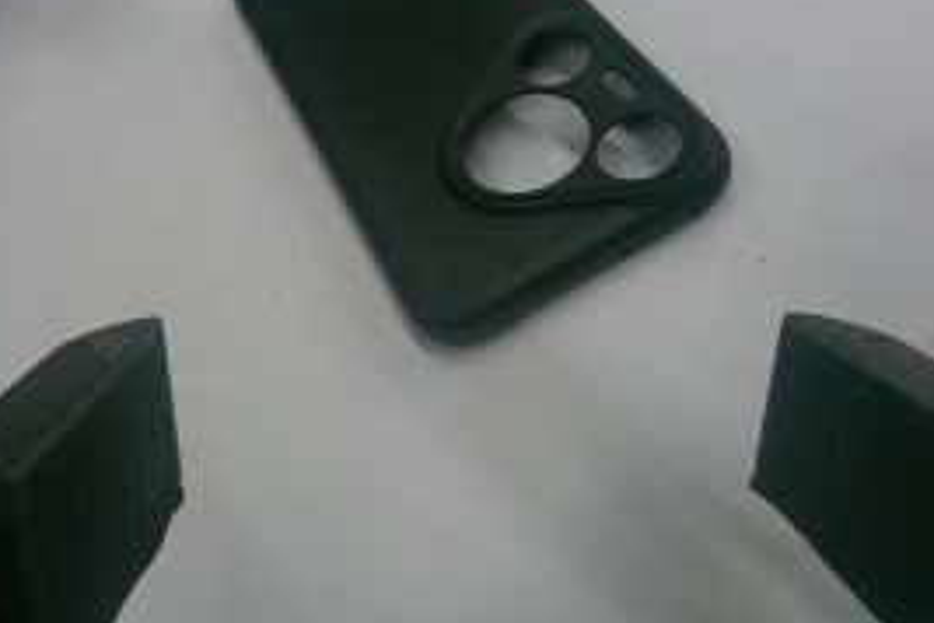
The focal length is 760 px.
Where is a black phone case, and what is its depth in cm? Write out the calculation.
Pixel: (393, 33)
Endpoints: (330, 164), (600, 16)
Span in the image = √((600 - 330)² + (164 - 16)²) = 308 px
Real span ≈ 7.4 cm
Distance from the camera = focal length × real span / span in the image = 760 × 7.4 / 308 = 18.3 cm
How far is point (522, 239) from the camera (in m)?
0.16
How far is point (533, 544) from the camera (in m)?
0.14
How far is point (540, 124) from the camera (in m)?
0.18
